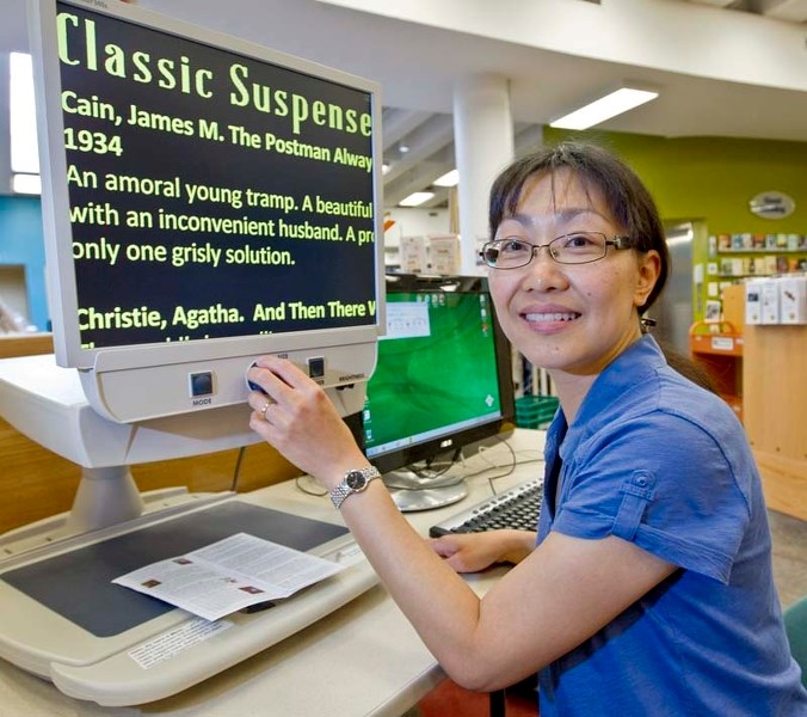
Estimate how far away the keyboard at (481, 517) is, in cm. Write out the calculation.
Edge pixels: (429, 536), (542, 494)
Physical span ≈ 21.2 cm
Apparent span = √((542 - 429)² + (536 - 494)²) = 121 px
Focal length ≈ 600 px
Depth = focal length · physical span / apparent span = 600 · 21.2 / 121 = 105.1 cm
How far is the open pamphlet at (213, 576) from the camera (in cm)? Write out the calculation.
Edge pixels: (114, 582), (341, 566)
Physical span ≈ 27.5 cm
Apparent span = √((341 - 114)² + (582 - 566)²) = 228 px
Depth = focal length · physical span / apparent span = 600 · 27.5 / 228 = 72.4 cm
